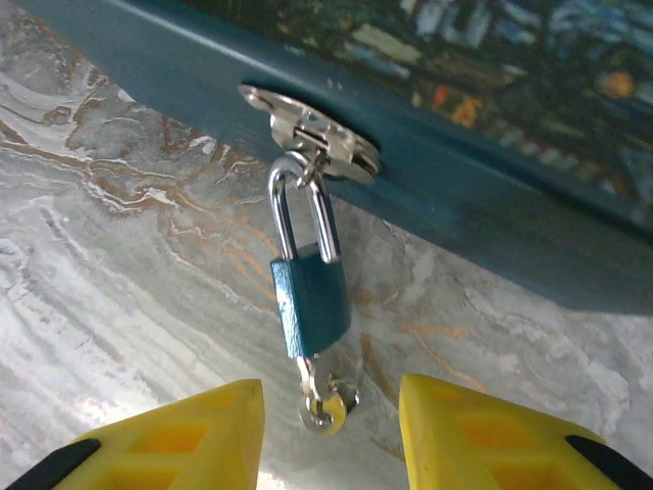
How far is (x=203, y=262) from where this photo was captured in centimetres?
12.3

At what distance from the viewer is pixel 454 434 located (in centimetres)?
6.5

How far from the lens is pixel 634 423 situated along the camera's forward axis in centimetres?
11.0

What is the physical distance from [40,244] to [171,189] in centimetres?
4.7

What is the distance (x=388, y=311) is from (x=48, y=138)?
125mm

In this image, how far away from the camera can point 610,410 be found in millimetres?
110

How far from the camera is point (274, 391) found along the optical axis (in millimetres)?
117

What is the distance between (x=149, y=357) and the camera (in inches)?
4.77

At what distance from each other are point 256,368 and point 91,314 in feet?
0.181

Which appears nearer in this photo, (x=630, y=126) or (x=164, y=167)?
(x=630, y=126)

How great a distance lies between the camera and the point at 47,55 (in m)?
0.135

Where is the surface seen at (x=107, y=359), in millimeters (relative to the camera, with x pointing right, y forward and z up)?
(-68, 122, -35)

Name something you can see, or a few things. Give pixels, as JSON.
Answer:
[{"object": "silver hasp", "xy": [306, 131]}, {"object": "box", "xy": [459, 194]}]

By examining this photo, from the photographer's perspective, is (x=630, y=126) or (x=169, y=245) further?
(x=169, y=245)

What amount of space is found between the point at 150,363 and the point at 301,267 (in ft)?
0.205

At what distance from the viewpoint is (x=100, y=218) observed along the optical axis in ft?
0.417

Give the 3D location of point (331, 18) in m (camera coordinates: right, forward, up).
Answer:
(0.000, 0.048, 0.028)
